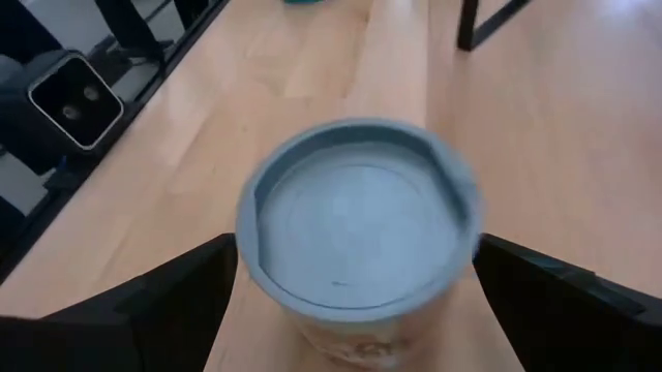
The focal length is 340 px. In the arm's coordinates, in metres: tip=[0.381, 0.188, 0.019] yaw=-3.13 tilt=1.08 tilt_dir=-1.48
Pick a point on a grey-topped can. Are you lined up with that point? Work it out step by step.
Grey-topped can: at (359, 213)
Where the gripper would land if it went straight down: (360, 244)
Error right in the image ≈ 0.002 m
Error up in the image ≈ -0.004 m
Image right, in the arm's axes = (cos(yaw), sin(yaw)) = (cos(-3.13), sin(-3.13)) = (-1.000, -0.012)
Image up, in the arm's axes = (-sin(yaw), cos(yaw)) = (0.012, -1.000)
Move = error right × image right + error up × image up = 0.002 × (-1.000, -0.012) + (-0.004) × (0.012, -1.000) = (-0.002, 0.004) m
Goal = tip + move = (0.381, 0.188) + (-0.002, 0.004) = (0.379, 0.192) m
Length of the move = √((-0.002)² + 0.004²) = 0.004 m
Lined up (within 0.02 m)? 0.004 < 0.02, so yes
